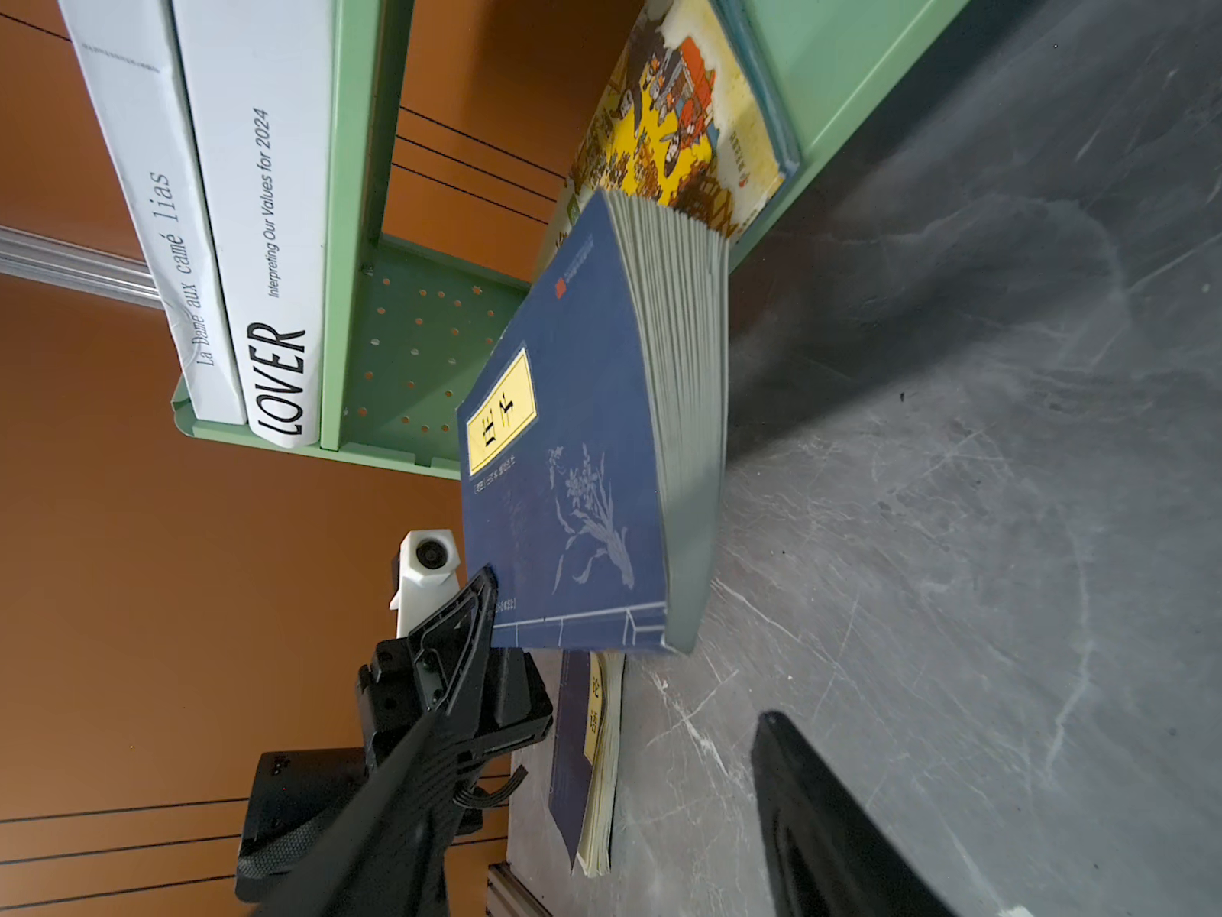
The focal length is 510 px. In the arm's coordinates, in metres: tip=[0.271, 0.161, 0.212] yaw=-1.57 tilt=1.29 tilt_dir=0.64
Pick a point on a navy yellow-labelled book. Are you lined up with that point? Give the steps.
Navy yellow-labelled book: at (595, 406)
Spot straight below the gripper: (1140, 723)
Error right in the image: about -0.042 m
Error up in the image: about 0.089 m
Image right, in the arm's axes = (cos(yaw), sin(yaw)) = (cos(-1.57), sin(-1.57)) = (0.001, -1.000)
Image up, in the arm's axes = (-sin(yaw), cos(yaw)) = (1.000, 0.001)
Move = error right * image right + error up * image up = -0.042 * (0.001, -1.000) + 0.089 * (1.000, 0.001) = (0.089, 0.042) m
Goal = tip + move = (0.271, 0.161) + (0.089, 0.042) = (0.360, 0.203) m
Length of the move = sqrt(0.089^2 + 0.042^2) = 0.098 m
Lined up (within 0.02 m)? 0.098 >= 0.02, so no
